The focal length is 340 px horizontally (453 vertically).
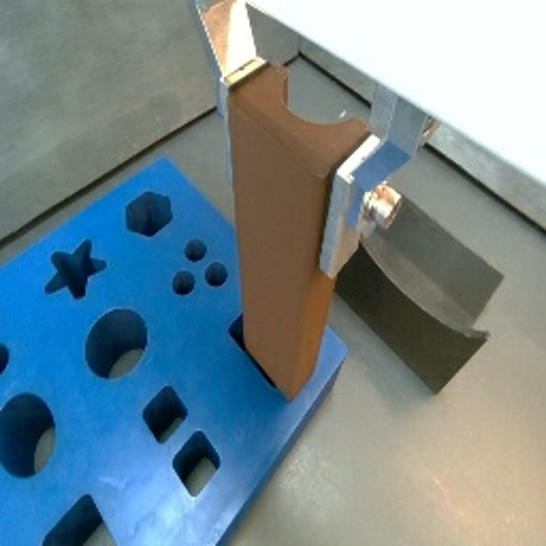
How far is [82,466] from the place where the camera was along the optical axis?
19.8cm

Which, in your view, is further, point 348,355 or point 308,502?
point 348,355

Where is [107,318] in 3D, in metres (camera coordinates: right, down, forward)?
(-0.119, 0.024, 0.250)

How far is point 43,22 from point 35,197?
131 mm

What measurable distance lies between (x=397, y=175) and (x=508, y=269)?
0.144 metres

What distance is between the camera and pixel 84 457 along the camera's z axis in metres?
0.200

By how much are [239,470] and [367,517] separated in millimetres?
106

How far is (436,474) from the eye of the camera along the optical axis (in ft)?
0.840

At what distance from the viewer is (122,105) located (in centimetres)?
38.0

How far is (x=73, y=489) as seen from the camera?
0.192 m

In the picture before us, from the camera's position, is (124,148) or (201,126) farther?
(201,126)

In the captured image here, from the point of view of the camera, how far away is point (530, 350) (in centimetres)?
31.2

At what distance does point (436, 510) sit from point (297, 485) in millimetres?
103

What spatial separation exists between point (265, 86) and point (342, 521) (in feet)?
0.733

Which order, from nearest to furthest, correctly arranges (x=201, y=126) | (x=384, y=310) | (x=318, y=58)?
(x=384, y=310), (x=201, y=126), (x=318, y=58)

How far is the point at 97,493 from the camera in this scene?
19.1 centimetres

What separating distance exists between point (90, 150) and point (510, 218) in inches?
19.16

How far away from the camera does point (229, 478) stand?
20.0 centimetres

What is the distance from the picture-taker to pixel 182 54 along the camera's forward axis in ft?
1.366

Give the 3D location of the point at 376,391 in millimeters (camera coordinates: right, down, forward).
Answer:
(94, 74, 285)

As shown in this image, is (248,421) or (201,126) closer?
(248,421)

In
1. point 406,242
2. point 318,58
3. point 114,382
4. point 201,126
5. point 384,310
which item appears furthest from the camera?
point 318,58

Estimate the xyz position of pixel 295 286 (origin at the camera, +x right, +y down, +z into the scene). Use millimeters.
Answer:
(13, 4, 148)
